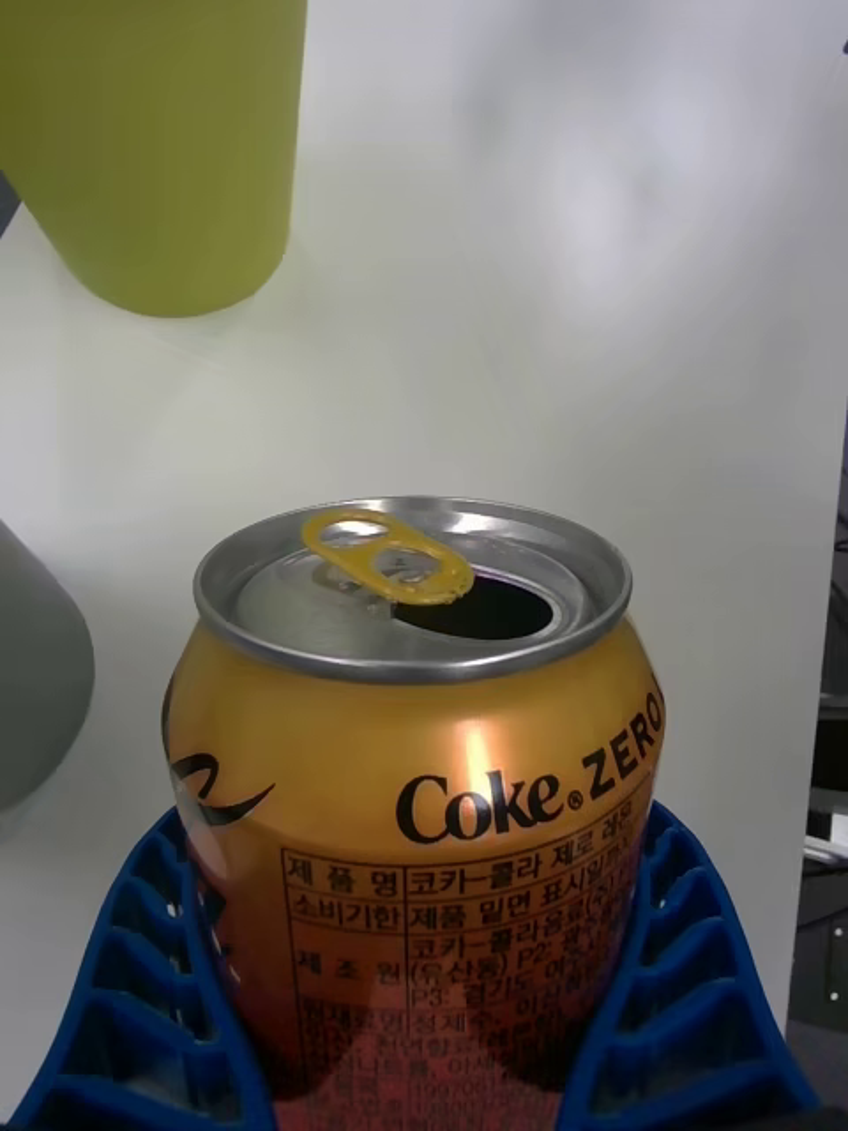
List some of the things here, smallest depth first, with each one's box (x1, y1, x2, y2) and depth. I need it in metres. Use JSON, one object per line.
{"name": "gray cup", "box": [0, 521, 94, 813], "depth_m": 0.304}
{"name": "yellow-green cup", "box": [0, 0, 306, 316], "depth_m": 0.310}

